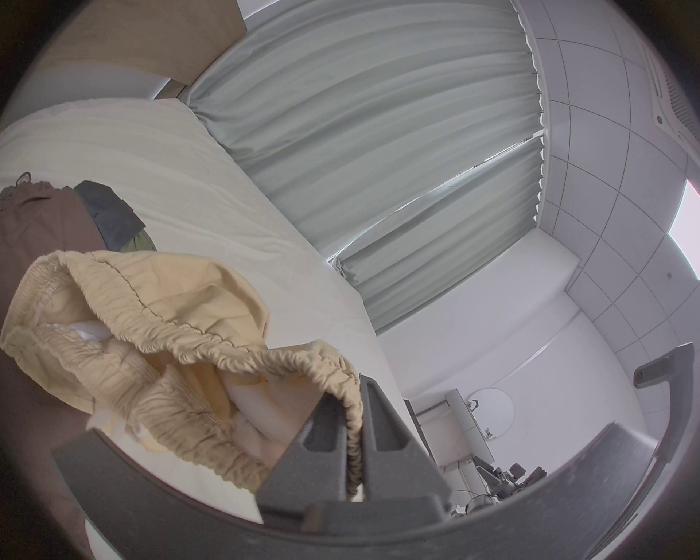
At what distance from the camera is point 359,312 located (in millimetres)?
1441

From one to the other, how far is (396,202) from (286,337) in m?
1.18

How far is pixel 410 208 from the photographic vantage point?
1.35 metres

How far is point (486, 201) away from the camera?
1.43 m

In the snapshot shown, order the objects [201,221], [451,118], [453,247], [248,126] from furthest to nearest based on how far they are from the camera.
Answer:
[453,247] > [451,118] > [248,126] > [201,221]

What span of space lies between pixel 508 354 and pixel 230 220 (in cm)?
306.5

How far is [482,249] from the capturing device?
1866 mm

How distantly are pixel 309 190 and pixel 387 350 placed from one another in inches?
77.85

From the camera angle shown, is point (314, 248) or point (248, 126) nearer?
point (248, 126)

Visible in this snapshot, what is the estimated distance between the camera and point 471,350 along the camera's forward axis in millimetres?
1843

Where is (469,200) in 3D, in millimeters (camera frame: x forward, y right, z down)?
(1377, 1013, -679)

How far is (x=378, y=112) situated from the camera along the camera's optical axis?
852 mm

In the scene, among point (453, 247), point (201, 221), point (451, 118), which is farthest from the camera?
point (453, 247)

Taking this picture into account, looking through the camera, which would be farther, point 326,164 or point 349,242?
point 349,242

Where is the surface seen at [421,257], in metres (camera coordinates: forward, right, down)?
(1.750, 0.684, -0.216)

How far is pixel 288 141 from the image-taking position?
2.873 feet

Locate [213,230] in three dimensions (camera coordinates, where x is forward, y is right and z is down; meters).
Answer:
(0.441, -0.375, -0.136)

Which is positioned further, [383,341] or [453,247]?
[383,341]

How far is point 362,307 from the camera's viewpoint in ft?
5.40

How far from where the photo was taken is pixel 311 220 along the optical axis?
123.4cm

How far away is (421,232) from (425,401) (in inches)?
84.49

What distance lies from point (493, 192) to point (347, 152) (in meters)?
1.38

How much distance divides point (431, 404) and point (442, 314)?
1.22 m
